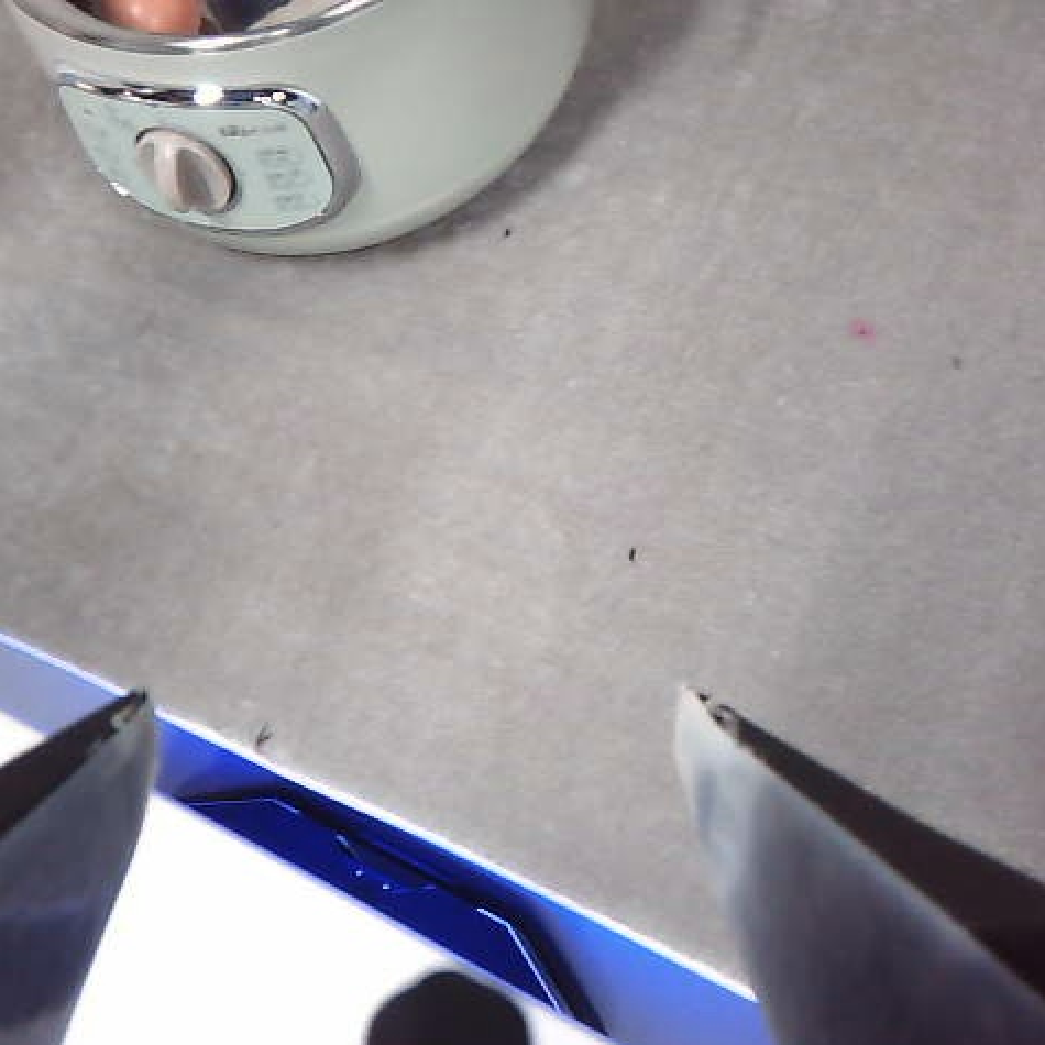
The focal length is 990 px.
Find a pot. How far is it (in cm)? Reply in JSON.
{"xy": [377, 133], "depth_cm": 37.6}
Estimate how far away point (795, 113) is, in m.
0.442
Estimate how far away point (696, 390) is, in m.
0.404
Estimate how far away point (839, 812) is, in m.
0.098
